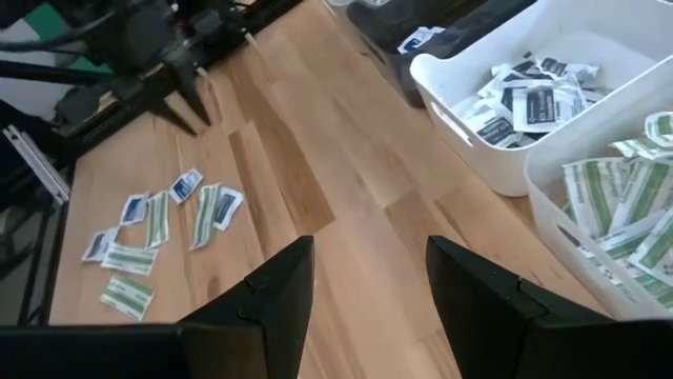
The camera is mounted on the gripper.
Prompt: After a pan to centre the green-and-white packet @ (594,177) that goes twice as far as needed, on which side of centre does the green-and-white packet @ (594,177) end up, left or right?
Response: left

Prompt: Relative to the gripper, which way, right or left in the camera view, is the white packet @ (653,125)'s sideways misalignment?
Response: right

